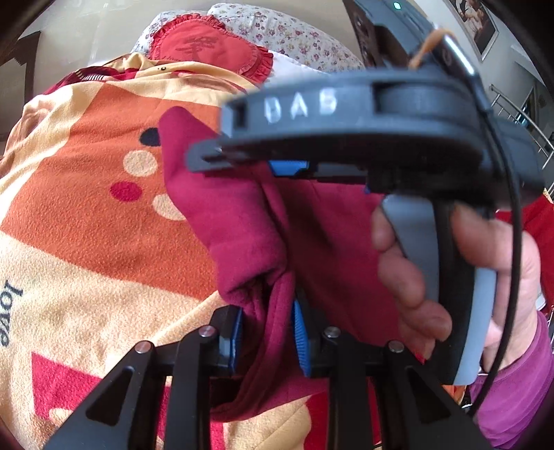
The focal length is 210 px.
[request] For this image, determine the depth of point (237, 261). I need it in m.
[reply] 0.108 m from the camera.
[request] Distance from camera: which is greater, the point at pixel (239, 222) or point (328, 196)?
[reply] Point (328, 196), I'd say.
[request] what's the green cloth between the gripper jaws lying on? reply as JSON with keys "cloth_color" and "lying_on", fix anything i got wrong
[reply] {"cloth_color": "maroon, not green", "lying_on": "orange, cream and red patterned cover"}
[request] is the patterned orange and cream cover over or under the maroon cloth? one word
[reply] Under
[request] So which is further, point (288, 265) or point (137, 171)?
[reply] Point (137, 171) is farther.
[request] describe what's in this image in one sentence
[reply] A hand holds a black and grey gripper device whose black jaws are around a bunched-up piece of maroon fabric, over a bed-like surface with an orange, cream and red patterned cover and pillows at the far end.
